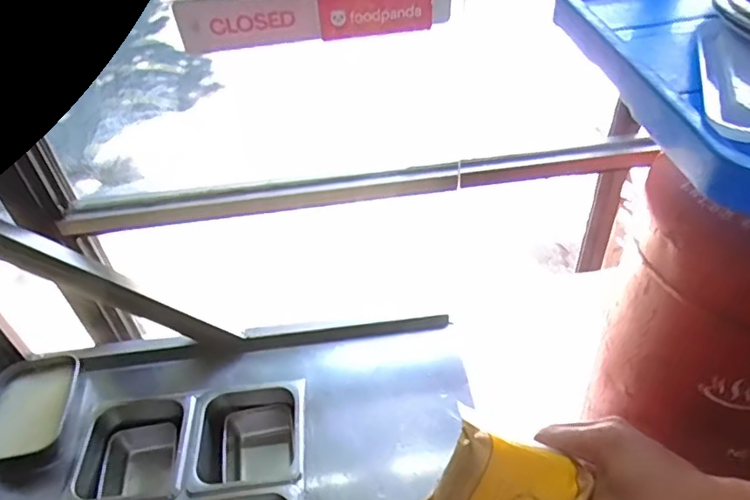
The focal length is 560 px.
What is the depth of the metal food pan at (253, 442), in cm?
87.2
